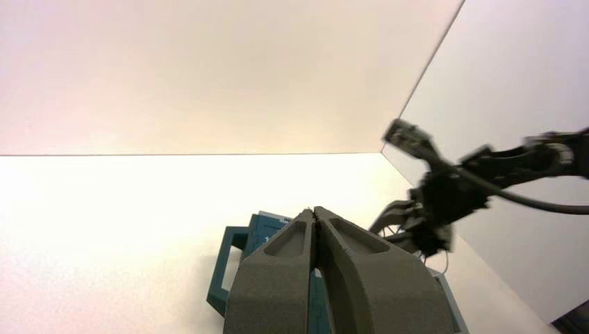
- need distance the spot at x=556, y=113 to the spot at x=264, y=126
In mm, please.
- Around 610 millimetres
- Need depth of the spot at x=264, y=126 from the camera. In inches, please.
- Around 29.8 inches
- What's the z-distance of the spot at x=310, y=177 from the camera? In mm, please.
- Around 793 millimetres
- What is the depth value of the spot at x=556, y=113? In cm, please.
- Around 58.2 centimetres
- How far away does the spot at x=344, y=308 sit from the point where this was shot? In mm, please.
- Around 101 millimetres
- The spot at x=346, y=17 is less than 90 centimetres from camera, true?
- Yes
